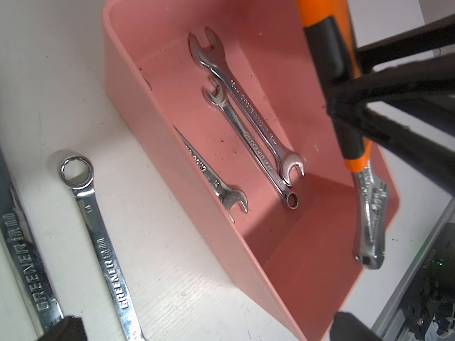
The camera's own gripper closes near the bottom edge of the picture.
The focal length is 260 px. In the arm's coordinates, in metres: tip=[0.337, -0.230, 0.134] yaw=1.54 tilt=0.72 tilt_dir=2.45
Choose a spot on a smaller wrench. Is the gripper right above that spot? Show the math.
Smaller wrench: at (218, 100)
Spot straight below the gripper: (136, 259)
Offset right in the image: about 0.071 m
Offset up in the image: about 0.129 m
Image right, in the arm's axes = (cos(yaw), sin(yaw)) = (cos(1.54), sin(1.54)) = (0.031, 1.000)
Image up, in the arm's axes = (-sin(yaw), cos(yaw)) = (-1.000, 0.031)
Move = offset right * image right + offset up * image up = 0.071 * (0.031, 1.000) + 0.129 * (-1.000, 0.031) = (-0.127, 0.075) m
Goal = tip + move = (0.337, -0.230) + (-0.127, 0.075) = (0.210, -0.155) m
Length of the move = sqrt((-0.127)^2 + 0.075^2) = 0.147 m
Lined up (within 0.02 m)? 0.147 >= 0.02, so no
